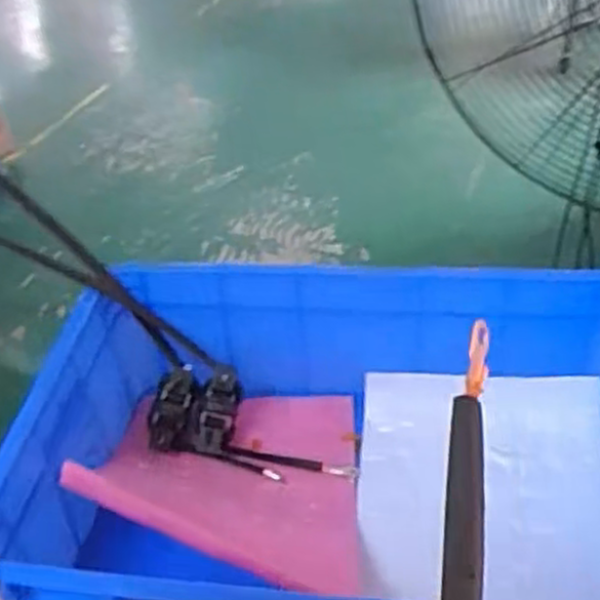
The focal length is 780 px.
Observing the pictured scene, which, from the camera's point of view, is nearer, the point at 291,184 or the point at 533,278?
the point at 533,278

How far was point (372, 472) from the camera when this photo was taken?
894 millimetres

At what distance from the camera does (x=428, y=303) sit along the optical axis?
899mm

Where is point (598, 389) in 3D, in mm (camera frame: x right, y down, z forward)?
(348, 105, 922)

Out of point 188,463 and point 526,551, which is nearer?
point 526,551

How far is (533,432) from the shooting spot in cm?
92.7

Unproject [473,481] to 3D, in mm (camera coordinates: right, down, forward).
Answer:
(87, 91, 389)

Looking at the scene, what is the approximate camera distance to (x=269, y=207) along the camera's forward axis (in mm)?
2816

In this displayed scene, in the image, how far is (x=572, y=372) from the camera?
3.050ft

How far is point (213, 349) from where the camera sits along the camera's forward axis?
987mm

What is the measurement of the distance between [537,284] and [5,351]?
6.241ft

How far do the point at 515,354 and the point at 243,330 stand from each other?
326 mm

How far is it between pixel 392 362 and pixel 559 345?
193 mm

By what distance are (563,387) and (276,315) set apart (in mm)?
351

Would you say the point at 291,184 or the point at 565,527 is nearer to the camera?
the point at 565,527

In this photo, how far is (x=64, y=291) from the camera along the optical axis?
2.421 meters

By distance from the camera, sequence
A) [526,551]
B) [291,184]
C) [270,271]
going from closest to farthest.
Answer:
1. [526,551]
2. [270,271]
3. [291,184]

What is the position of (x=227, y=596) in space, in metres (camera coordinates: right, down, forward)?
(-0.056, 0.228, 0.586)

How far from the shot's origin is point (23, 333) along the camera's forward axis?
234.3 centimetres

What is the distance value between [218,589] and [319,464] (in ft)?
1.095

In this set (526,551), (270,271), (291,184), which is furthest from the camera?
(291,184)

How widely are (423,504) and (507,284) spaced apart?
0.259m

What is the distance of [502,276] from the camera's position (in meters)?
0.864
